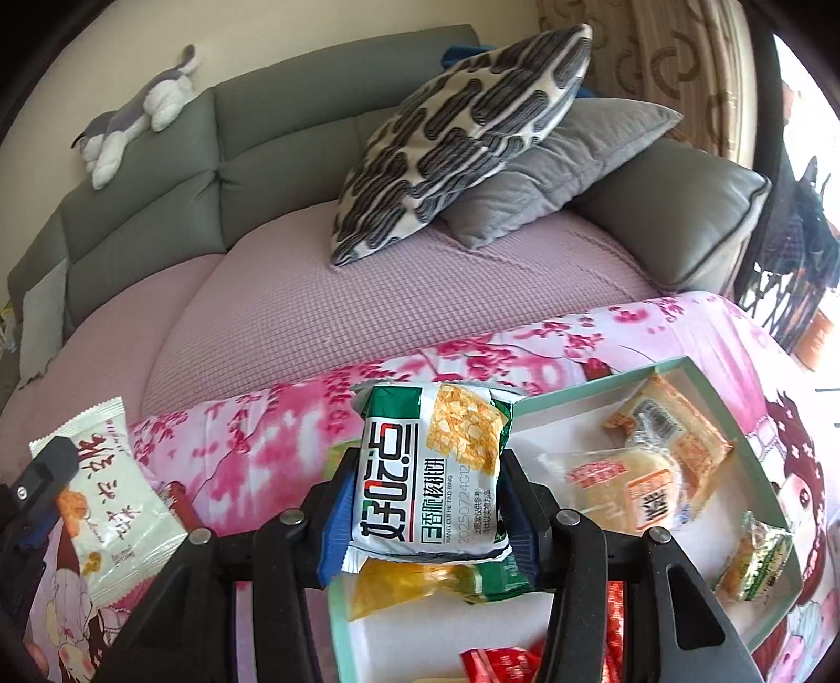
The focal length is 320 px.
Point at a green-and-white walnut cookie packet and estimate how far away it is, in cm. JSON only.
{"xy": [435, 473], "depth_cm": 10.1}
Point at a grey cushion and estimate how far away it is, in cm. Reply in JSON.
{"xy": [556, 163], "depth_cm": 32.3}
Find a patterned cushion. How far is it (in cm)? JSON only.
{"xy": [461, 132], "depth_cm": 27.1}
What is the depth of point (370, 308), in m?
0.330
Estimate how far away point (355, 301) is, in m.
0.337
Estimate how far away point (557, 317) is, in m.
0.307
